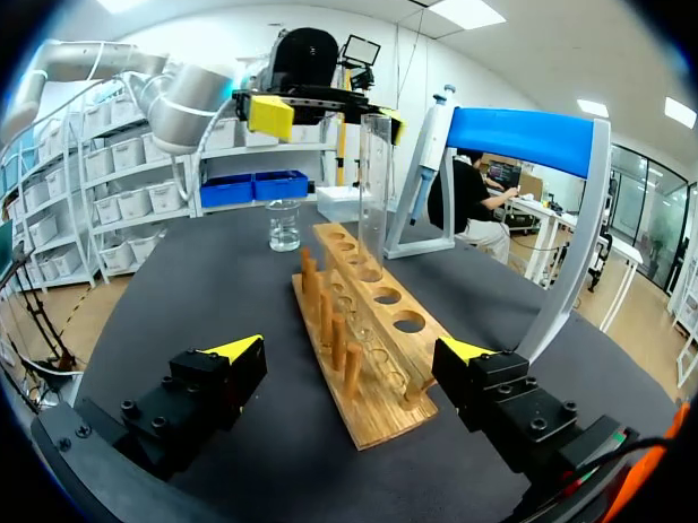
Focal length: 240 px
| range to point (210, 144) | 1.402 metres |
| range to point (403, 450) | 0.133 metres |
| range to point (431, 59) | 2.060 metres |
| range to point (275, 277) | 0.347 metres |
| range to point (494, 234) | 1.480 metres |
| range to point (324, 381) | 0.194 metres |
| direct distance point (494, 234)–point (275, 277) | 1.635 metres |
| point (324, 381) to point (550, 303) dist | 0.226 metres |
